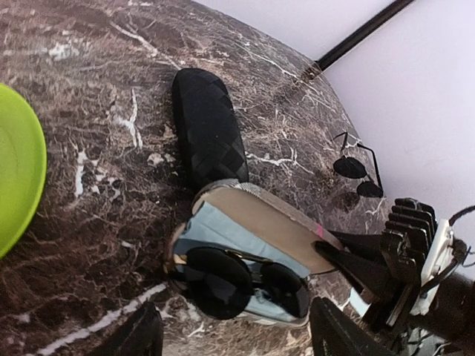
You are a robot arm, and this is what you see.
> Give the along-axis distance from the fingertip plane to the light blue cloth at pixel <210, 228>.
about 97 mm
> how much do we shift the wrist sideways to center the fingers on the light blue cloth at pixel <210, 228>
left by 19 mm
